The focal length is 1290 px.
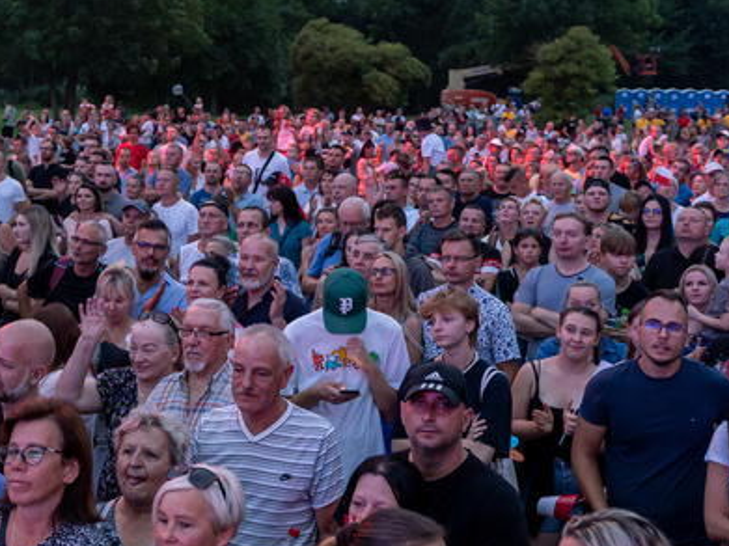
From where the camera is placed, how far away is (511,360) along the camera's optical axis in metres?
6.51

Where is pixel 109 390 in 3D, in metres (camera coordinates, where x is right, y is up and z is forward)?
(-1.08, -0.50, 5.40)

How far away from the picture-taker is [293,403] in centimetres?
492

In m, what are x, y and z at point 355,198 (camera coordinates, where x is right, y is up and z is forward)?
(-0.07, 0.52, 9.05)

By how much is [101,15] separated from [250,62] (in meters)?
11.8

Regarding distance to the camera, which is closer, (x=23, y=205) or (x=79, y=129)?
(x=23, y=205)

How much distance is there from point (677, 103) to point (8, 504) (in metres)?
61.7

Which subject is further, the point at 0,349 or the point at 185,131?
the point at 185,131

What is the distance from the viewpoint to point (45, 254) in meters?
8.19

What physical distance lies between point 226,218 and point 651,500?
5120 millimetres

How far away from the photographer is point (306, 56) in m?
49.7

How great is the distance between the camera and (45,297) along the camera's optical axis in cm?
764

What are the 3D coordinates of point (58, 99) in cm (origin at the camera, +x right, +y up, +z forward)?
(-1209, 685, 5076)

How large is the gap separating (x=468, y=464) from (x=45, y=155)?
15.2 m

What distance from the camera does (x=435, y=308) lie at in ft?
18.1

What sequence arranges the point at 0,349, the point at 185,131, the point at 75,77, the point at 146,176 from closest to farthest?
1. the point at 0,349
2. the point at 146,176
3. the point at 185,131
4. the point at 75,77

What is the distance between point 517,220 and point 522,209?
4.3 inches

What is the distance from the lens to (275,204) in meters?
9.86

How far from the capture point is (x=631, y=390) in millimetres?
5014

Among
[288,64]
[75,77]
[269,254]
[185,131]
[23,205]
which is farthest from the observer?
[288,64]

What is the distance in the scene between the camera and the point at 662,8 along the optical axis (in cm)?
8109

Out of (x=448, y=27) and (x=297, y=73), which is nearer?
(x=297, y=73)

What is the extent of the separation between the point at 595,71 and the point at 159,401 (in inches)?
1882
